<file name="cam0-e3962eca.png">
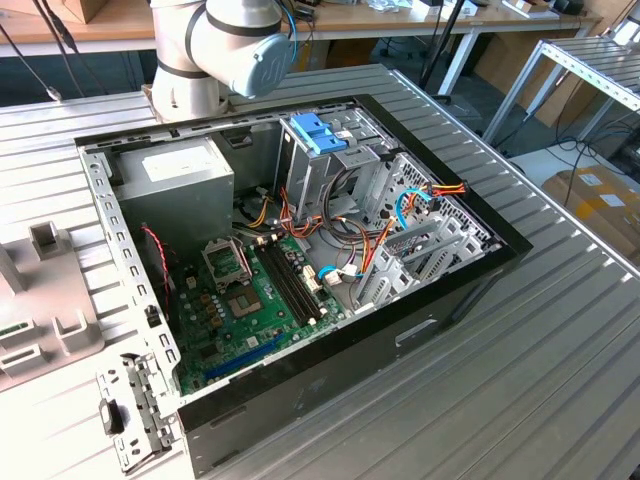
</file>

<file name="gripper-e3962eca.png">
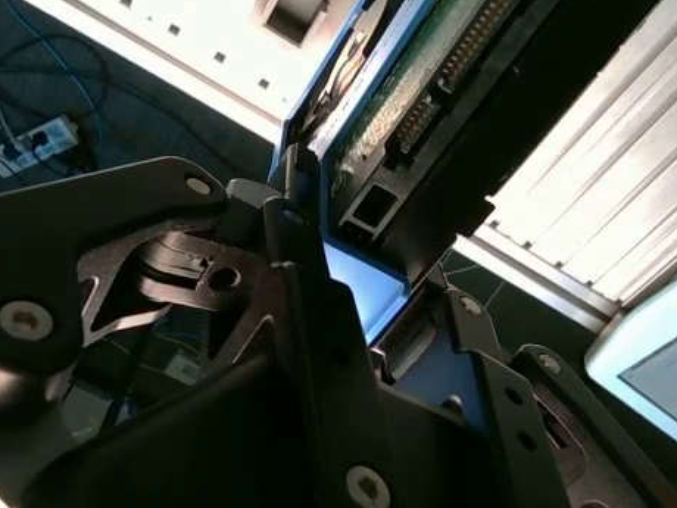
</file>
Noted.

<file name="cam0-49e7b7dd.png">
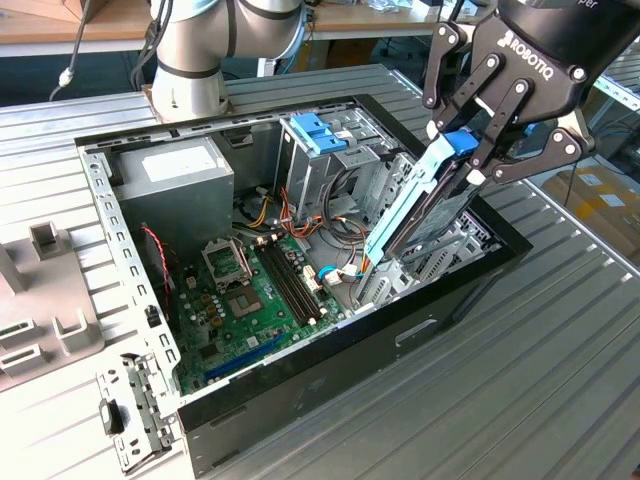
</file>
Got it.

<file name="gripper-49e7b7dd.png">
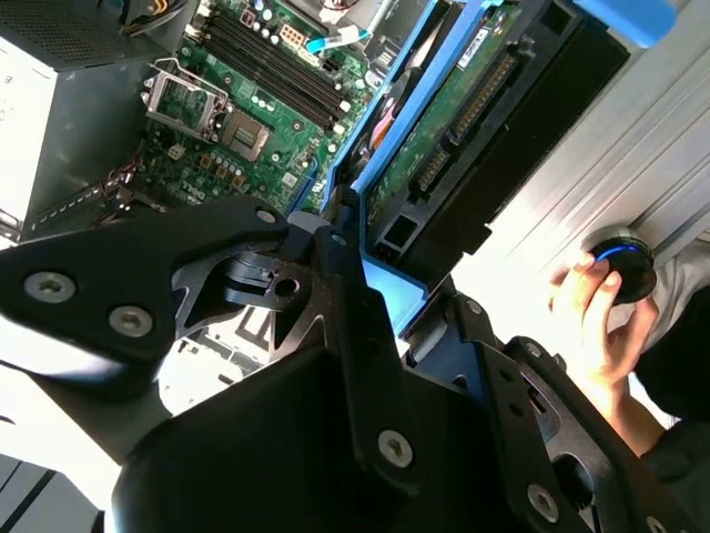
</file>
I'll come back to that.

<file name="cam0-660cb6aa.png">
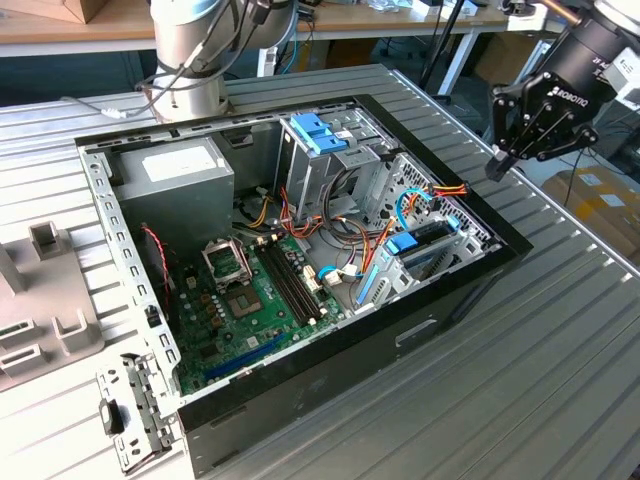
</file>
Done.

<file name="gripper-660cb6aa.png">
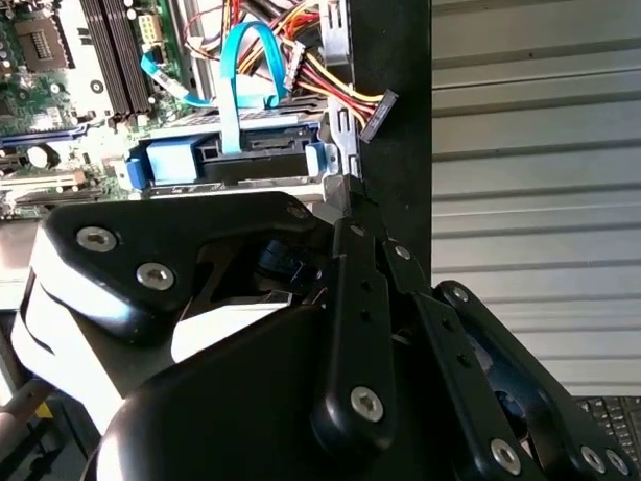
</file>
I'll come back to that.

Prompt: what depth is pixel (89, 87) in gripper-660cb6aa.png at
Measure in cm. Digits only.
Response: 35.9

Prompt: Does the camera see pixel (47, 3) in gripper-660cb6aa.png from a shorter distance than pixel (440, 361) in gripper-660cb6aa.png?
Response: no

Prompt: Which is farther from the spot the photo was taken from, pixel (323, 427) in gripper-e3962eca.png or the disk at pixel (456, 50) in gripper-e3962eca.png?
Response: disk at pixel (456, 50) in gripper-e3962eca.png

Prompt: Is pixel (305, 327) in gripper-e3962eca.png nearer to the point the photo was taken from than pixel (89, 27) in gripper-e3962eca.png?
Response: yes

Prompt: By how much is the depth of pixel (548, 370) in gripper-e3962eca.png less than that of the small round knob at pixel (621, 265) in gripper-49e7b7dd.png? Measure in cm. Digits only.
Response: 28.8

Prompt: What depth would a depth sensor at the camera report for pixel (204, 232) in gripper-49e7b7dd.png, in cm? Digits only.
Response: 9.4

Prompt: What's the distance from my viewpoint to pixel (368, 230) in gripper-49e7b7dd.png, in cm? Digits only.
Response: 13.9

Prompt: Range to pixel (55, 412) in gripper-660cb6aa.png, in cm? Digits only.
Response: 170.6

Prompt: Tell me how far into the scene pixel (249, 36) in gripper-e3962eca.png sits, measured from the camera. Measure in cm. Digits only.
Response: 44.2

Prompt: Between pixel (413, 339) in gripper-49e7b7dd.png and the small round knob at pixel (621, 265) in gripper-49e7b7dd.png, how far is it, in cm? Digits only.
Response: 36.2

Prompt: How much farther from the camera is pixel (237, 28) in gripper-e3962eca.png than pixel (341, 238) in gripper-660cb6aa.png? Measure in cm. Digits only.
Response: 32.2

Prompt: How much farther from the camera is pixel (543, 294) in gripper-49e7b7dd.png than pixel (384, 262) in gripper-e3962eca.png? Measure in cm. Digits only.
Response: 34.8

